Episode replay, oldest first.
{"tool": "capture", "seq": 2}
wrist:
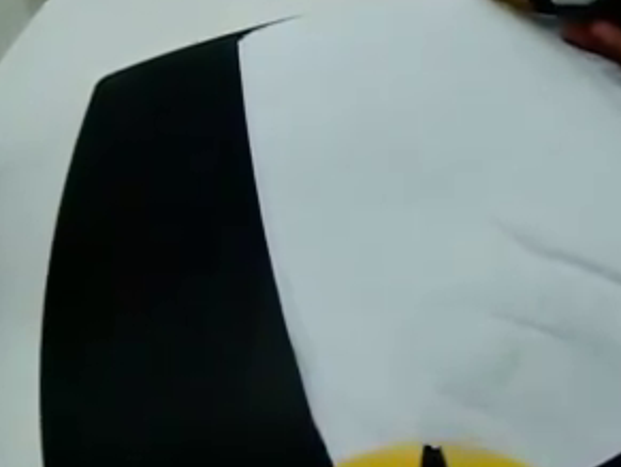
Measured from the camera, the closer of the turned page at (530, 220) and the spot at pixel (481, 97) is the turned page at (530, 220).
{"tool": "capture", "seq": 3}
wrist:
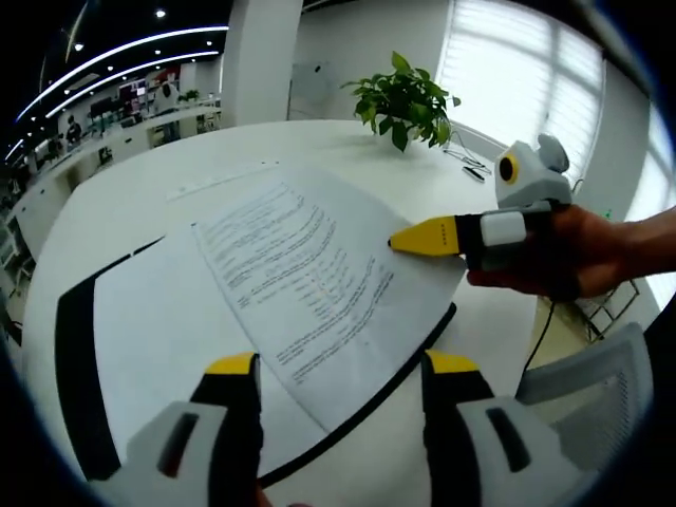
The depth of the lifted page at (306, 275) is 0.23 m.
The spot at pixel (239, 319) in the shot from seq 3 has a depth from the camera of 0.18 m.
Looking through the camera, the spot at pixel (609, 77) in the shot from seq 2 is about 0.20 m away.
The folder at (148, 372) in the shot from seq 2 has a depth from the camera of 0.15 m.
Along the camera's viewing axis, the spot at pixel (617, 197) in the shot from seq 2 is 0.15 m out.
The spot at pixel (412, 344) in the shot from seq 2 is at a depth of 0.14 m.
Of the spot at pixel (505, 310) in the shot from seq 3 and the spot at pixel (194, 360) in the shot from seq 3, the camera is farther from the spot at pixel (505, 310) in the shot from seq 3.
